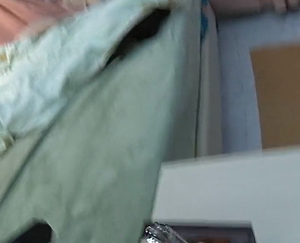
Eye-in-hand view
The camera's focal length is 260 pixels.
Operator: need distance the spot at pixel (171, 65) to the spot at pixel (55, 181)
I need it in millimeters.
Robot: 346mm
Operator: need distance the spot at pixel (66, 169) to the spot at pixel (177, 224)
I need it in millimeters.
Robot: 310mm
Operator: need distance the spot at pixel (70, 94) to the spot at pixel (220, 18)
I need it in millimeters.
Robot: 1281mm
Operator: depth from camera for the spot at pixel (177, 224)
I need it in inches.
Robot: 8.8in
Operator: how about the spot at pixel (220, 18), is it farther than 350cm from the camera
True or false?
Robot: False
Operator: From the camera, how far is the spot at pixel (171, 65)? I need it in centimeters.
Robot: 58.0cm
